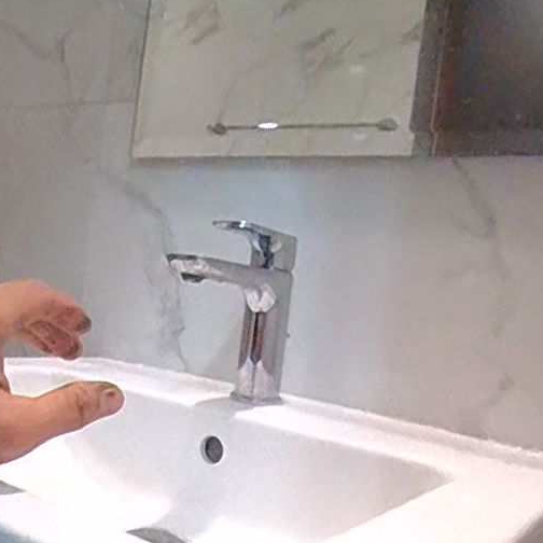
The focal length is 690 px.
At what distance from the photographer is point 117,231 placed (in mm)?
826

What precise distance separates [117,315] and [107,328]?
22 millimetres

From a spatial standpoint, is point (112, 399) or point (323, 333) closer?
point (112, 399)

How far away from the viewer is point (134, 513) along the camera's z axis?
0.587m

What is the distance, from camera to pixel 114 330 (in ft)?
2.686

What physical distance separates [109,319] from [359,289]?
0.313 metres

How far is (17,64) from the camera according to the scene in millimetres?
712

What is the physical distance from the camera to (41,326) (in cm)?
35.1

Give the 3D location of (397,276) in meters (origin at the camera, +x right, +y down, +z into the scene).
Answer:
(0.127, 0.005, 0.708)

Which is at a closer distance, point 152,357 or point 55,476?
point 55,476

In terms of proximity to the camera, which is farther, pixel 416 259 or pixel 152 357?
pixel 152 357

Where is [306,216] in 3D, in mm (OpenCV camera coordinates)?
(35, -56, 702)

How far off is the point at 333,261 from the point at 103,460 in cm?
29.6

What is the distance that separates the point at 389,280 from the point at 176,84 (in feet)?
1.495

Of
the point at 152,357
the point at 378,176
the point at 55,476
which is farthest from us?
the point at 152,357

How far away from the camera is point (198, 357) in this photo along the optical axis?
77.2cm

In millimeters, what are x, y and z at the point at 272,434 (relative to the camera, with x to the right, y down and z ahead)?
(1, 133, 558)

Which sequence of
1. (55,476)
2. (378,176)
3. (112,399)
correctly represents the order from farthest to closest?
(378,176)
(55,476)
(112,399)

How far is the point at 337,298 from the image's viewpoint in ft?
2.354

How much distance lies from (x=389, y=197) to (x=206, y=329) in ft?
0.809

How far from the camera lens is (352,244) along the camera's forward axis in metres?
0.704

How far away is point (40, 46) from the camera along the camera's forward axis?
2.334 ft

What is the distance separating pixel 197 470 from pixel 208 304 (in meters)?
0.227
